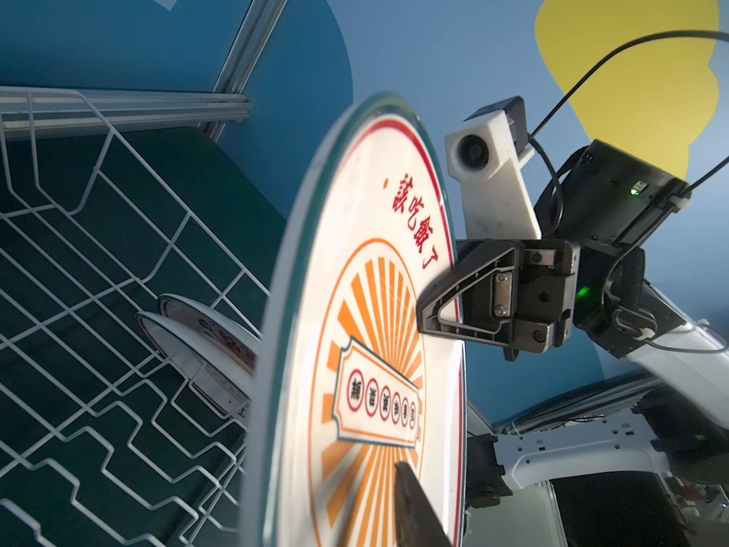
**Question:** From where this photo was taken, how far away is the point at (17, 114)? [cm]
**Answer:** Approximately 27.9 centimeters

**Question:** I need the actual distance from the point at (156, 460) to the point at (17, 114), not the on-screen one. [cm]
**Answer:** Approximately 33.1 centimeters

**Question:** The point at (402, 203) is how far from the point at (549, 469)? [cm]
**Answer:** Approximately 50.7 centimeters

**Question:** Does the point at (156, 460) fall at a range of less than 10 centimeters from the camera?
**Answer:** No

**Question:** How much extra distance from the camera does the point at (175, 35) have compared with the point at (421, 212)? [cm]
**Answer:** Approximately 27.6 centimeters

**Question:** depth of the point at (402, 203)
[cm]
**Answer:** Approximately 12.9 centimeters

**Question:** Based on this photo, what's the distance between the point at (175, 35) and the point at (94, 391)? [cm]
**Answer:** Approximately 43.2 centimeters

